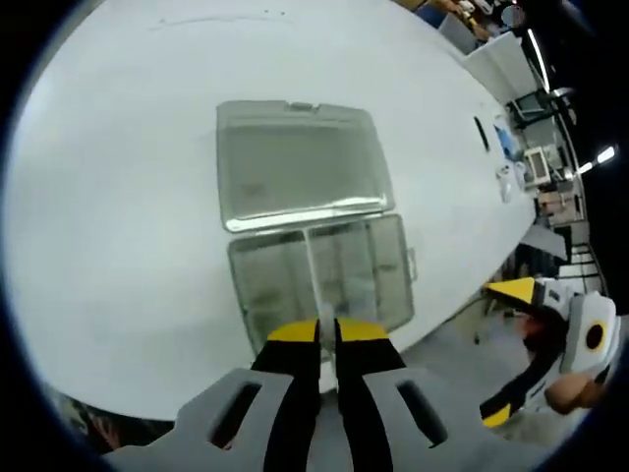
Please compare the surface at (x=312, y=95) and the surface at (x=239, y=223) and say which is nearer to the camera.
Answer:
The surface at (x=239, y=223)
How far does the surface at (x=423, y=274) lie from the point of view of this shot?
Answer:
27.3 centimetres
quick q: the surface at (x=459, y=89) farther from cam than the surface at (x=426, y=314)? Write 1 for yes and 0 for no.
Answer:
1
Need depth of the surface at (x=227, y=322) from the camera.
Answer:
16.7 centimetres
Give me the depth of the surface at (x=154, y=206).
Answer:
14.8 centimetres
